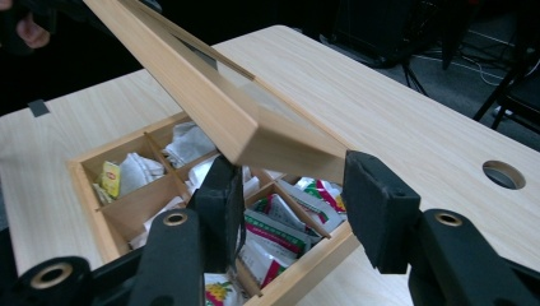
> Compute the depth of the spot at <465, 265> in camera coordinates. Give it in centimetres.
The depth is 5.2cm.
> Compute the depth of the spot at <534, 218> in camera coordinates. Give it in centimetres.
The depth is 32.3cm.
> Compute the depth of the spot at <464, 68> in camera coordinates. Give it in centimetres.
The depth is 176.2cm.
